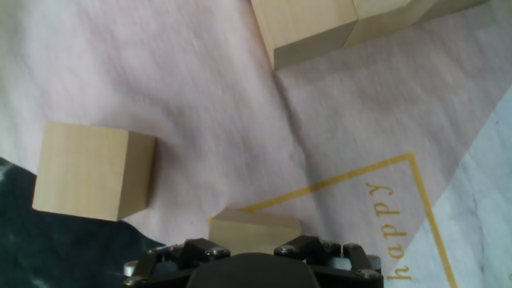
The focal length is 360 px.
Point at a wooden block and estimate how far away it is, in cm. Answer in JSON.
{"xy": [97, 159], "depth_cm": 24.0}
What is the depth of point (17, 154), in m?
0.303
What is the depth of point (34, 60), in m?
0.306
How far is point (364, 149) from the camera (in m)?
0.290
